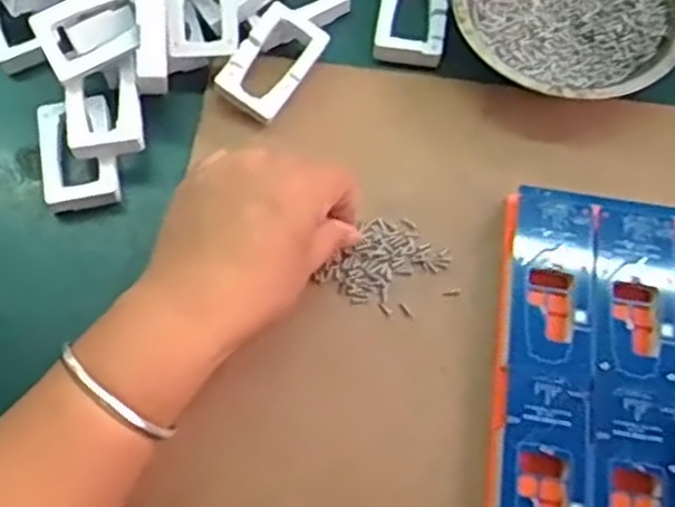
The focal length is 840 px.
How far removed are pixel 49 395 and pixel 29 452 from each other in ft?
0.075

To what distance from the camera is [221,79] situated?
46.7 cm

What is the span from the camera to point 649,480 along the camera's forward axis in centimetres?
40.5

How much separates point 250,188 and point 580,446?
0.192 m

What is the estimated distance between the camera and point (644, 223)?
0.435 metres

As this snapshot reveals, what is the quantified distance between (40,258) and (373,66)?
22.3 cm

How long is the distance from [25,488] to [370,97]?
0.270 m

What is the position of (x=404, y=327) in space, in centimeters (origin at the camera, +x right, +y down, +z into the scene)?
(3.3, 3.7, 44.1)

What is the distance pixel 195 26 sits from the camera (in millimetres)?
482

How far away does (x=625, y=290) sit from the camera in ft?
1.429

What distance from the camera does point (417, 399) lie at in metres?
0.429

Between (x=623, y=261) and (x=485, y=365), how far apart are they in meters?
0.086

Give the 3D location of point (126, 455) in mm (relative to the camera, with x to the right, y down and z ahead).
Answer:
(-87, 81, 345)

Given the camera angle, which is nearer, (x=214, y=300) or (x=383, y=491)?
(x=214, y=300)

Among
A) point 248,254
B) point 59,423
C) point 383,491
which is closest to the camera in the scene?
point 59,423

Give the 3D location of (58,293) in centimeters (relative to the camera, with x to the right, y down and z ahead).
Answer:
(-15.5, 2.2, 45.9)

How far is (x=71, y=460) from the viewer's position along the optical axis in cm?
33.2

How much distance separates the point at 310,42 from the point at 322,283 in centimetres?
13.8

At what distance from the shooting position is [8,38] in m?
0.489

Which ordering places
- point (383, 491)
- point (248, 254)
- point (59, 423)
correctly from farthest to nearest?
point (383, 491) > point (248, 254) > point (59, 423)

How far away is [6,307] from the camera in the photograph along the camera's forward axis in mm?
447

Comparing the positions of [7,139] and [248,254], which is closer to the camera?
[248,254]

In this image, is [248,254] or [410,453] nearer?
[248,254]
